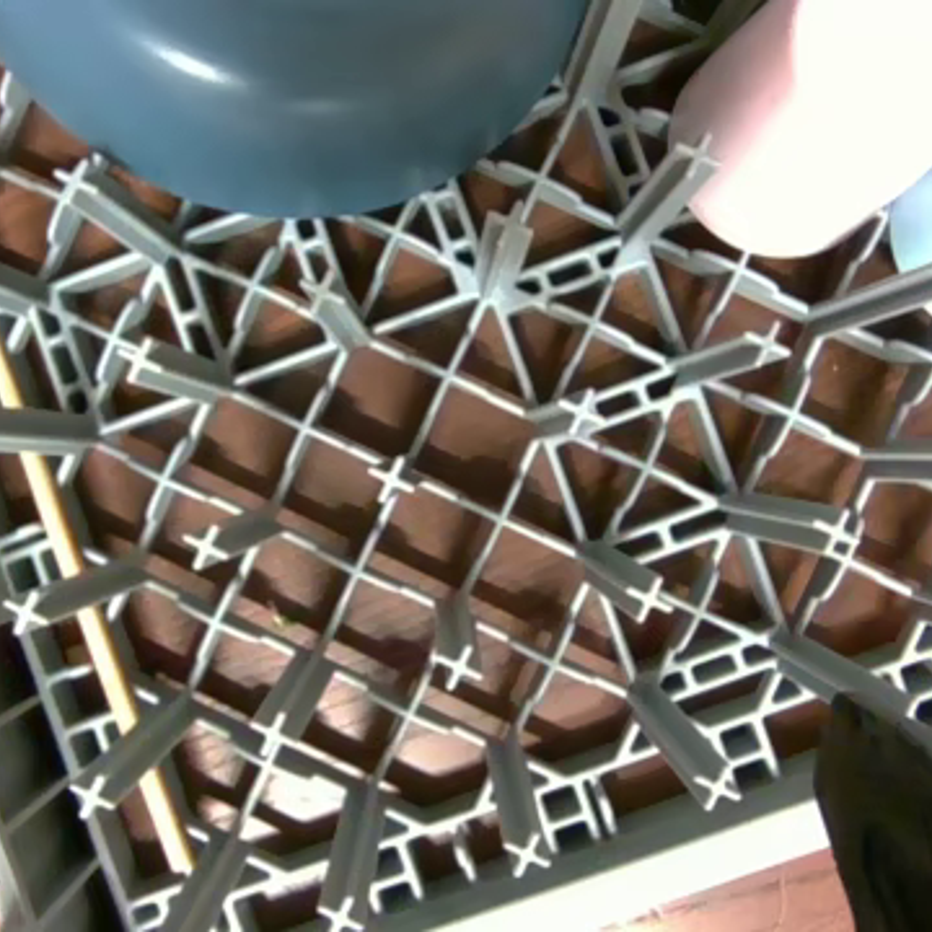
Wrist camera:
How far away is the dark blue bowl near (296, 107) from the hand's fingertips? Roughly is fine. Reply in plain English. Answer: That's about 18 centimetres.
